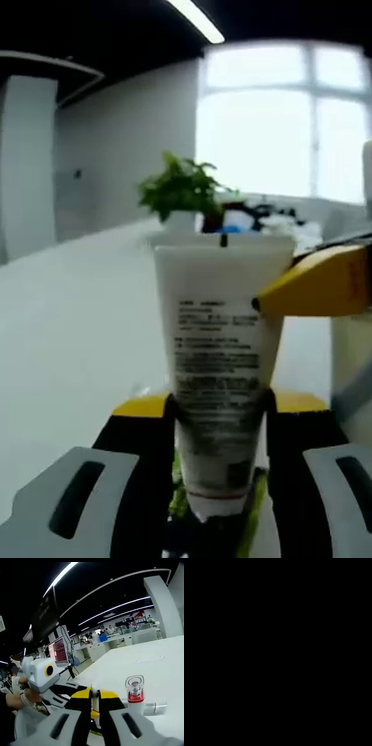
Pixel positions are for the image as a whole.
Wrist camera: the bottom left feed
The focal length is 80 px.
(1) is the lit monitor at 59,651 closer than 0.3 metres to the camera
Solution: No.
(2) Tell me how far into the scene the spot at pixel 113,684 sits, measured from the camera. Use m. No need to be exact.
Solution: 0.41 metres.
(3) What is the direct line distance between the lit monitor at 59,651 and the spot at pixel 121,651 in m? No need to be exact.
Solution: 0.69 metres.
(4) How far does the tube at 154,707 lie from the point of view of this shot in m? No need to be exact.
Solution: 0.15 metres.
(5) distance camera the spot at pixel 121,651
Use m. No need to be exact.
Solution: 0.92 metres.
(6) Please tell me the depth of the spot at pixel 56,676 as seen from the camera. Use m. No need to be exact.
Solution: 0.18 metres.
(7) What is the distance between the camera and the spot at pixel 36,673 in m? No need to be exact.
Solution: 0.13 metres.
